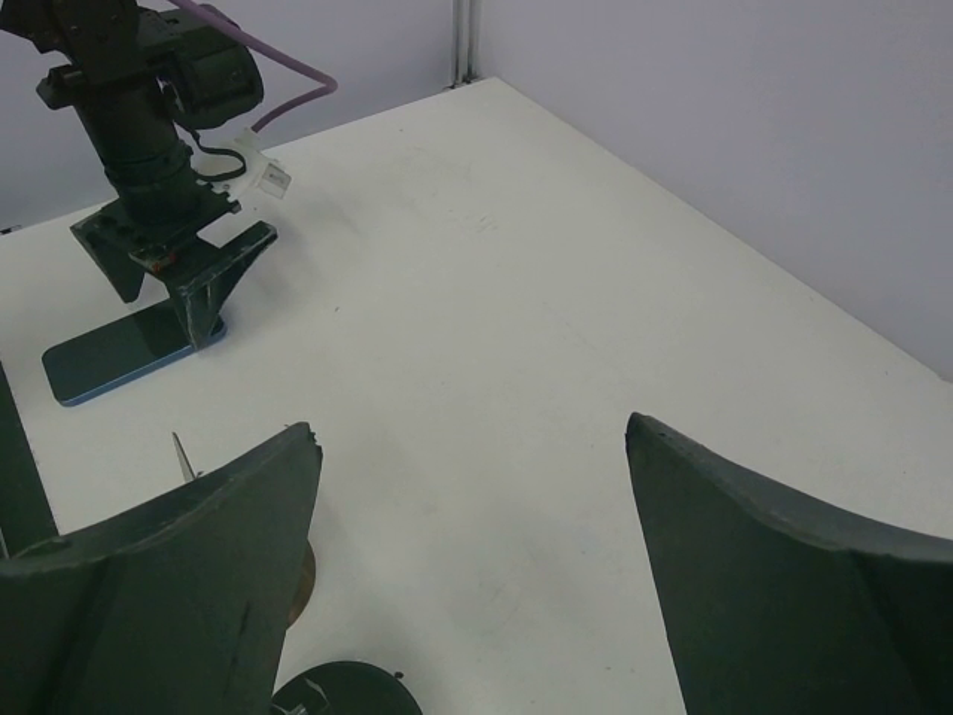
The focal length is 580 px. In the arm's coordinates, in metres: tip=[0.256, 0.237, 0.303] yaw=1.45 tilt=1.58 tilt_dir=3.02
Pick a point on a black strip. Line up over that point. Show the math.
Black strip: pixel (27, 525)
Going straight down, the gripper lands at: (449, 678)
Error right in the picture ~ -0.310 m
Error up in the picture ~ 0.096 m
Picture right, in the arm's axes = (cos(yaw), sin(yaw)) = (cos(1.45), sin(1.45)) = (0.121, 0.993)
Picture up, in the arm's axes = (-sin(yaw), cos(yaw)) = (-0.993, 0.121)
Move = error right * picture right + error up * picture up = -0.310 * (0.121, 0.993) + 0.096 * (-0.993, 0.121) = (-0.133, -0.296) m
Goal = tip + move = (0.256, 0.237) + (-0.133, -0.296) = (0.123, -0.059) m
Distance to move = sqrt((-0.133)**2 + (-0.296)**2) = 0.325 m
Lined up already (within 0.02 m)? 0.325 >= 0.02, so no
